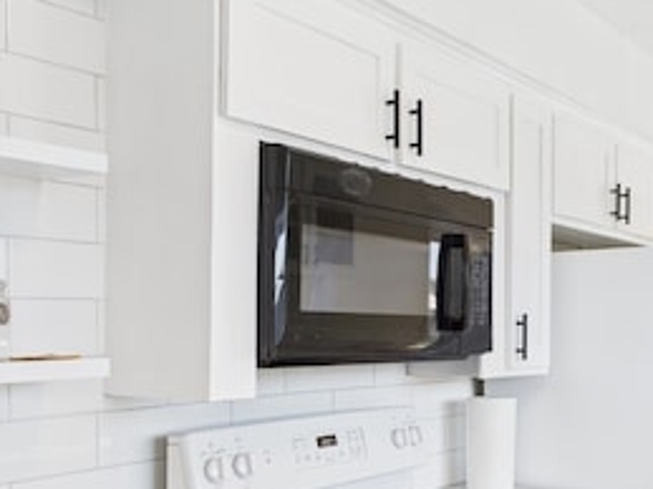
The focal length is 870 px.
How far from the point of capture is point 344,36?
1.85m

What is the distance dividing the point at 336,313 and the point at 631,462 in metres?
1.06

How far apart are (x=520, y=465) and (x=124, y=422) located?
1.25m

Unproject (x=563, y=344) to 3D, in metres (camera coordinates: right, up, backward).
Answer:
(0.70, -0.29, -2.47)

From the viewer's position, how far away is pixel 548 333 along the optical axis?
2440mm

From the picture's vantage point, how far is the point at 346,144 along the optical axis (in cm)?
183

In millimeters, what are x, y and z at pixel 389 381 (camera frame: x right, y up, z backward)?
(174, -377, -2372)

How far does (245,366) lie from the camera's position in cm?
164

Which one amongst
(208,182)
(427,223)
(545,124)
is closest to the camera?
(208,182)

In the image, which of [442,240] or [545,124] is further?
[545,124]

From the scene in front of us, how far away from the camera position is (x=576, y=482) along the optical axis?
2391 mm

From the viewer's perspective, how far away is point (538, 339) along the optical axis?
2.39 metres

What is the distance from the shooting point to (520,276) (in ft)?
7.65

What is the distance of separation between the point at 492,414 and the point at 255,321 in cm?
102

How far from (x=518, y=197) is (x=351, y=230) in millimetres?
688

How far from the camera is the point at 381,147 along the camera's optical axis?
1.91 meters

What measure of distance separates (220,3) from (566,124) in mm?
1287

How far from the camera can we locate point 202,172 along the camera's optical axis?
1.63 metres

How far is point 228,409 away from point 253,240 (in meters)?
0.50

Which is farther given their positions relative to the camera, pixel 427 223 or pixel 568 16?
pixel 568 16

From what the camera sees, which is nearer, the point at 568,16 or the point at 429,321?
the point at 429,321

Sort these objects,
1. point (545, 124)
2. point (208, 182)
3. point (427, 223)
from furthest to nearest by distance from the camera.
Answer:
point (545, 124) → point (427, 223) → point (208, 182)

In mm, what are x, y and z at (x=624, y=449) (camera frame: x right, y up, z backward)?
(833, -577, -2302)
